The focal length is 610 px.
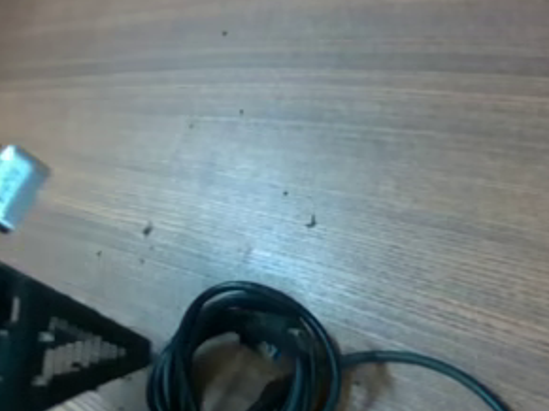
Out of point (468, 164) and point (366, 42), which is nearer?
point (468, 164)

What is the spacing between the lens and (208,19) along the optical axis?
1.746 ft

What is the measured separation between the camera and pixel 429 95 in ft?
1.291

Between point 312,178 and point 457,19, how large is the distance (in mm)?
135

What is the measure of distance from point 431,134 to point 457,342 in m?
0.128

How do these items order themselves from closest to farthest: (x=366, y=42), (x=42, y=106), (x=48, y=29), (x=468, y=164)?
(x=468, y=164) < (x=366, y=42) < (x=42, y=106) < (x=48, y=29)

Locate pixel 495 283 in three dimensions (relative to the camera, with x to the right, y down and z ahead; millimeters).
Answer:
(114, 41, 325)

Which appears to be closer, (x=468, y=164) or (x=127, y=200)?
(x=468, y=164)

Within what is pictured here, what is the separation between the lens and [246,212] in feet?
1.396

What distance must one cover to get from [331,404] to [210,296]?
9.8 cm

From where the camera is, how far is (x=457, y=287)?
0.333 meters

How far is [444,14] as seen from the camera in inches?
16.31

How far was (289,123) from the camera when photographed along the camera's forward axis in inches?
17.30

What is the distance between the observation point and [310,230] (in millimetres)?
394

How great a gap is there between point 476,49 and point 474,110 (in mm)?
42

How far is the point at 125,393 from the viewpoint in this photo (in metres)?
0.411

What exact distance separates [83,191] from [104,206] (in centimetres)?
3.5

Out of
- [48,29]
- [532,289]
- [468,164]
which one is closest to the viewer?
[532,289]

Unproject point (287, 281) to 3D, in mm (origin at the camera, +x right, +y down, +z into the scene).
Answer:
(8, 49, 386)

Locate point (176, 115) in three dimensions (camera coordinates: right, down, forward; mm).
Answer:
(-81, -72, 503)

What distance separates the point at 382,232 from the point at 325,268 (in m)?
0.040

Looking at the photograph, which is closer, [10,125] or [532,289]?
[532,289]

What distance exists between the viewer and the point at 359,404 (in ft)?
1.086
